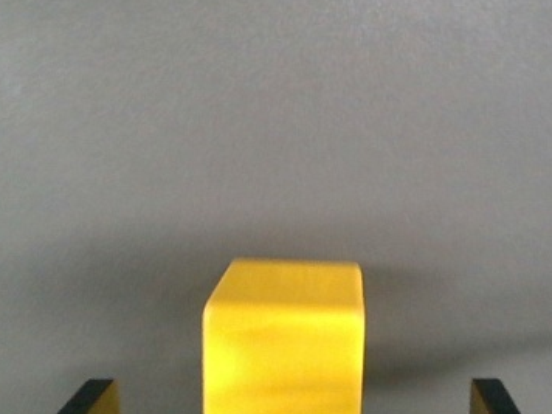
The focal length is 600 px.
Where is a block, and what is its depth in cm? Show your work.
Location: (282, 382)
Opposite edges: (202, 358), (365, 363)
Span in pixels = √((365 − 202)² + (363 − 358)²) = 163 px
Real span ≈ 4.7 cm
Distance = focal length × real span / span in pixels = 600 × 4.7 / 163 = 17.3 cm
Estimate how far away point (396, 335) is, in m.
0.226
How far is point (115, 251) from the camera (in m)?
0.223
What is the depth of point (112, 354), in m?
0.229
